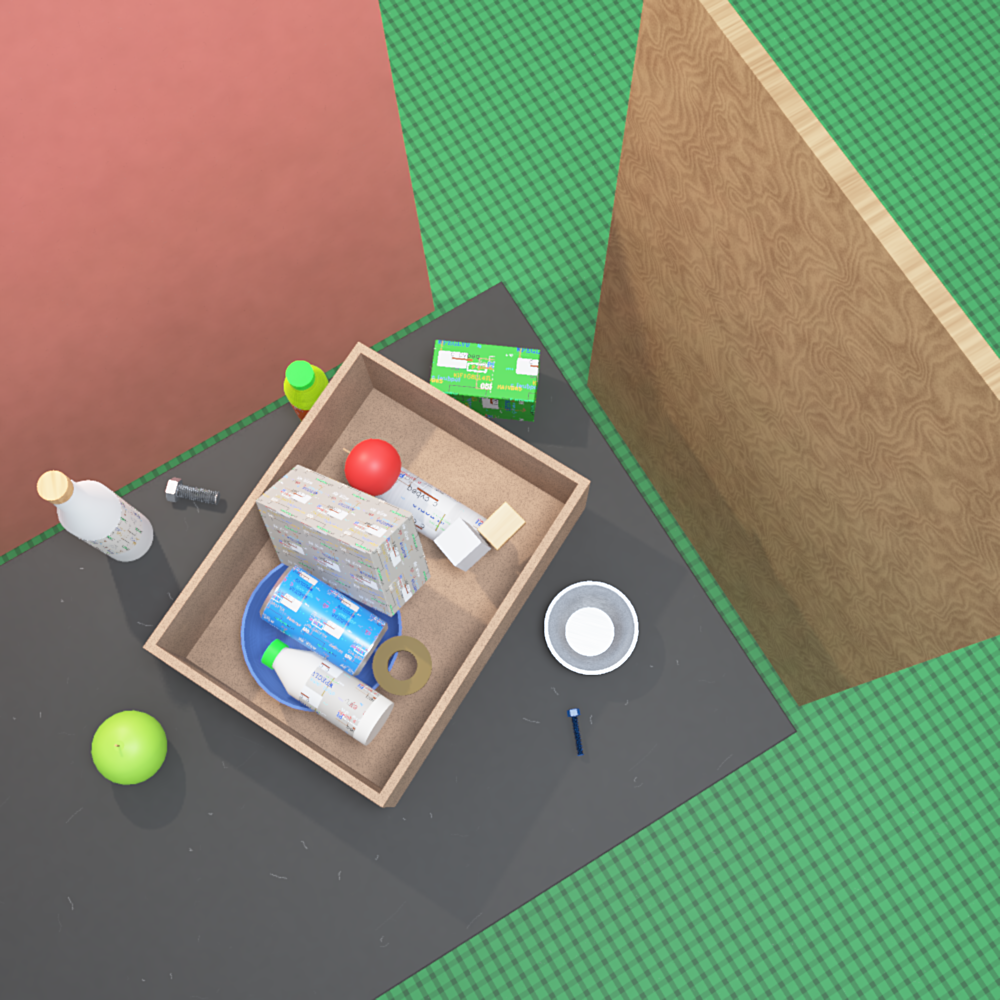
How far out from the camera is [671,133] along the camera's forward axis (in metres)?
1.213

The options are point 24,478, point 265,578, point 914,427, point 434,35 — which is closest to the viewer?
point 914,427

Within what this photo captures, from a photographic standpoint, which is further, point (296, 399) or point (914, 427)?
point (296, 399)

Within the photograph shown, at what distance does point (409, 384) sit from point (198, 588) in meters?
0.316

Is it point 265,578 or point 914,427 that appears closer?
point 914,427

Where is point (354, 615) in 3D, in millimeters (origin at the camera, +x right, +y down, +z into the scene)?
(-151, 120, 1248)

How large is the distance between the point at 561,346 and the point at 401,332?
0.942ft

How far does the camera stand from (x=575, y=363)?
2138mm

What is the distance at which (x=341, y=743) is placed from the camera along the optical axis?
52.80 inches

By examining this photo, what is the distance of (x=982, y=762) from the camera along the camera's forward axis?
1955mm

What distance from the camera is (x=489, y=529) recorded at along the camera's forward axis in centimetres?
132.2

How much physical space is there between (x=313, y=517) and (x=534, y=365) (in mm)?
318

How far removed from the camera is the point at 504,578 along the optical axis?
4.537 ft

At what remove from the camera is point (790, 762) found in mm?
1962

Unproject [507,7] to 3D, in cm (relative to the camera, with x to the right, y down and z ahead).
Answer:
(1.4, -94.6, 231.8)

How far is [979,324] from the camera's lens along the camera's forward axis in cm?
214.0

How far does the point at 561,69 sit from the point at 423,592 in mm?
1305

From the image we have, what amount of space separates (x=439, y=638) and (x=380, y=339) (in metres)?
0.910

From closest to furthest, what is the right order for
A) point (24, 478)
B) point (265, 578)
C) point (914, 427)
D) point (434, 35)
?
point (914, 427), point (265, 578), point (24, 478), point (434, 35)

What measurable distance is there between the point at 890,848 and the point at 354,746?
3.344ft

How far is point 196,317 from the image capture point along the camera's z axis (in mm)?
1724

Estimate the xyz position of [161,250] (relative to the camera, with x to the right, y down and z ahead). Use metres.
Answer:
(-0.429, -0.316, 1.528)
